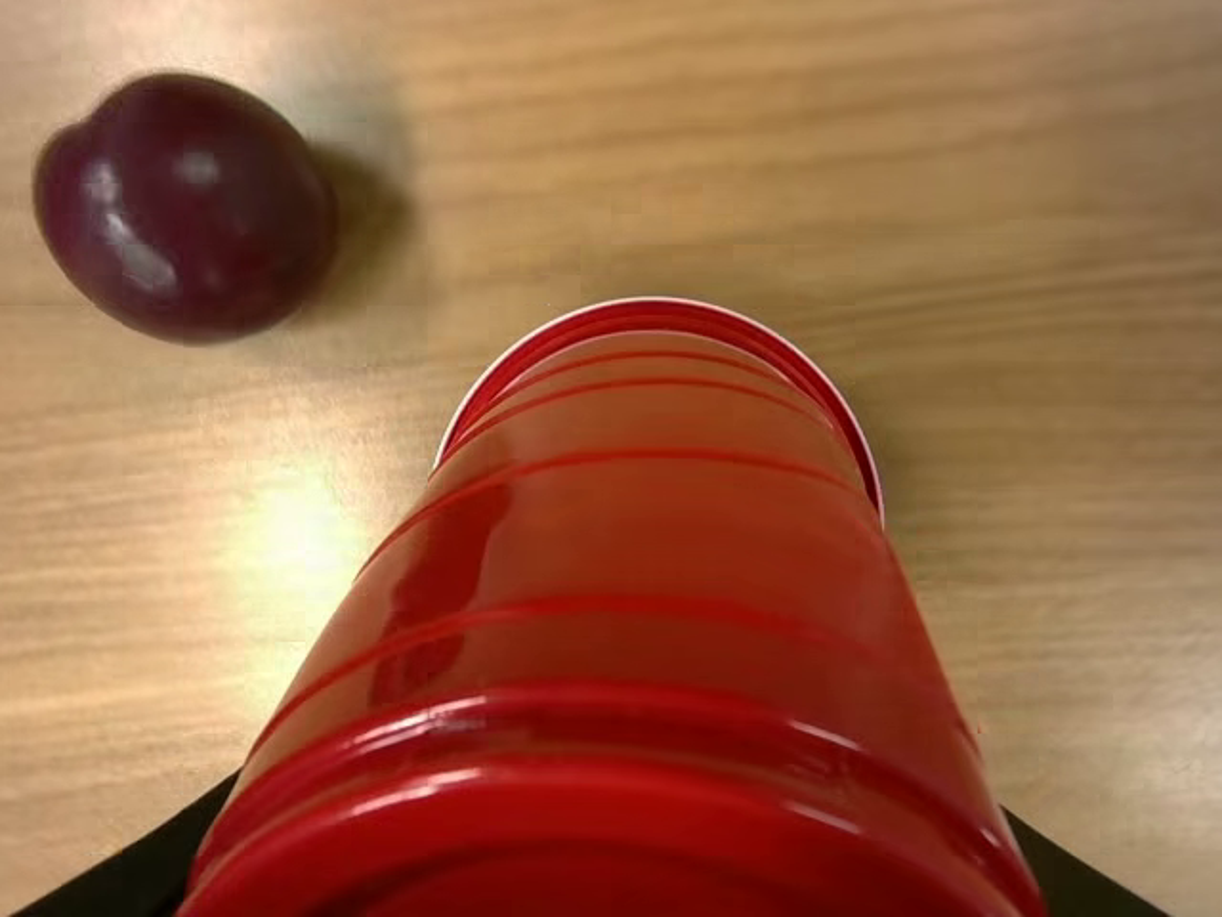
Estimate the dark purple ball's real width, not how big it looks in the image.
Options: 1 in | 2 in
2 in
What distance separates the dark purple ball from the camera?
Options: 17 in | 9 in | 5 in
5 in
